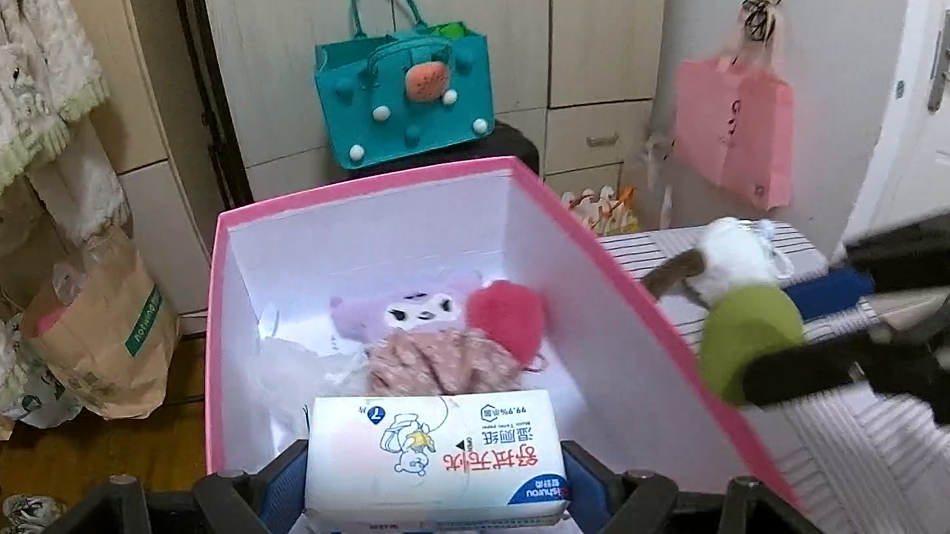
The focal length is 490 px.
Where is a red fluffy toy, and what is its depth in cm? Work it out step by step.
Location: (504, 310)
Endpoints: (477, 290), (542, 339)
Apparent size = √((542 - 477)² + (339 - 290)²) = 81 px
Physical size ≈ 5.2 cm
Depth = focal length · physical size / apparent size = 490 · 5.2 / 81 = 31.5 cm
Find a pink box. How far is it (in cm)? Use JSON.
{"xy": [622, 381], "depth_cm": 25.2}
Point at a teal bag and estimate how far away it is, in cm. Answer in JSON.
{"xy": [409, 92], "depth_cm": 72.4}
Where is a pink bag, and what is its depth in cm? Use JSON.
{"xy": [735, 107], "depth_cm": 79.2}
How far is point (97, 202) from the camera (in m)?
0.856
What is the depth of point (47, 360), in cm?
74.2
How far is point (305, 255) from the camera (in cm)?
32.5
